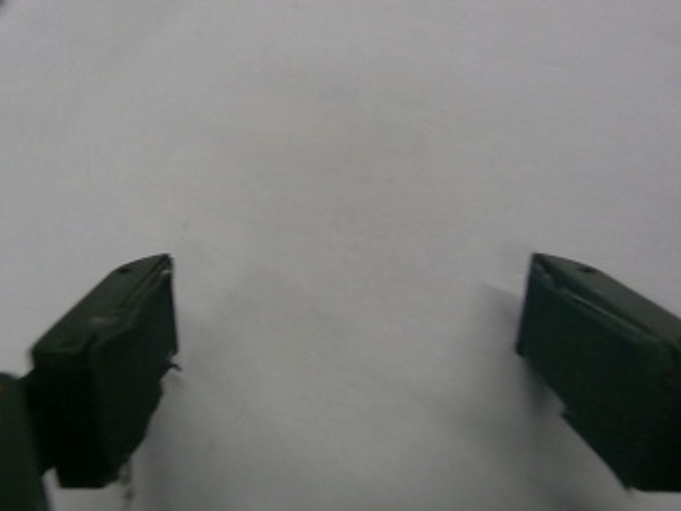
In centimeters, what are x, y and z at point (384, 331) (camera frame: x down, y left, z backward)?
(1.8, -1.0, -11.2)

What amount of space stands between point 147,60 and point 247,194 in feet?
0.208

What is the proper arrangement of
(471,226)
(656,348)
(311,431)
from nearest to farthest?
(656,348)
(311,431)
(471,226)

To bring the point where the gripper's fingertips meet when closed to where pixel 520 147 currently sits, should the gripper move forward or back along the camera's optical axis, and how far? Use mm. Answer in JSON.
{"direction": "forward", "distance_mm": 19}

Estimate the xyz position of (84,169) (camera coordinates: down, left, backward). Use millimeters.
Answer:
(-25, 75, -130)

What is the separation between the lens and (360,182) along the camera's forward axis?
5.02 inches

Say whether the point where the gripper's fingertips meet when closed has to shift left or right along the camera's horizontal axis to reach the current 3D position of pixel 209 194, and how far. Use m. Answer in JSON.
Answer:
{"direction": "left", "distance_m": 0.037}

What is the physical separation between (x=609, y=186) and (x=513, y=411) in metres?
0.066

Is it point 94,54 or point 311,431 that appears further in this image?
point 94,54

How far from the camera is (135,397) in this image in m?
0.071

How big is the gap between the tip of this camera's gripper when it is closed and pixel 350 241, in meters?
0.013

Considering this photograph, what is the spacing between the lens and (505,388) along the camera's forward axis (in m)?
0.107

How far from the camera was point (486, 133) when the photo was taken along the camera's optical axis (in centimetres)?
13.4

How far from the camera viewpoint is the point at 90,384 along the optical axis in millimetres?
59

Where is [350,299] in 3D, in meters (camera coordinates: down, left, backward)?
(0.011, -0.002, -0.114)

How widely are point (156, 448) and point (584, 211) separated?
120mm

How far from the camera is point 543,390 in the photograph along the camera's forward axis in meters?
0.107

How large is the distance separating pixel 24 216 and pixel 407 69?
12.0 cm

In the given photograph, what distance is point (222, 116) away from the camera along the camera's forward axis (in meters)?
0.137

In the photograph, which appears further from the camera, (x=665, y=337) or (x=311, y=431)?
(x=311, y=431)

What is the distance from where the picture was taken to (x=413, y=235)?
0.399 feet

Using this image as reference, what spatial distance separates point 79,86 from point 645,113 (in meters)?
0.171

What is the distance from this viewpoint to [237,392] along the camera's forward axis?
0.105 metres

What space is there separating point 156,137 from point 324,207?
5.6 centimetres

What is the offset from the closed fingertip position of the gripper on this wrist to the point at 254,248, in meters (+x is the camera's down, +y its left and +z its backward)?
(-0.008, 0.023, -0.007)

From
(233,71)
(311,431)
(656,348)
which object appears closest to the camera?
(656,348)

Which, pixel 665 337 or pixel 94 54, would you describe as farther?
pixel 94 54
